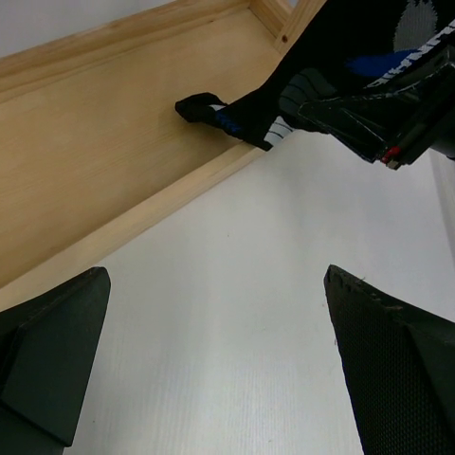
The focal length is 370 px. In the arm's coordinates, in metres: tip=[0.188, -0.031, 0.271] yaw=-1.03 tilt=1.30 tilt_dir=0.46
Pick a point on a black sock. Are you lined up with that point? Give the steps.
Black sock: pixel (352, 47)
Where the gripper would land if lowered straight down: (141, 345)
Error right in the image ≈ 0.115 m
Error up in the image ≈ 0.194 m
Image right, in the arm's axes = (cos(yaw), sin(yaw)) = (cos(-1.03), sin(-1.03)) = (0.515, -0.857)
Image up, in the arm's axes = (-sin(yaw), cos(yaw)) = (0.857, 0.515)
Move = error right · image right + error up · image up = 0.115 · (0.515, -0.857) + 0.194 · (0.857, 0.515) = (0.225, 0.001) m
Goal = tip + move = (0.188, -0.031) + (0.225, 0.001) = (0.413, -0.030) m
Length of the move = √(0.225² + 0.001²) = 0.225 m
Lined up (within 0.02 m)? 0.225 ≥ 0.02, so no
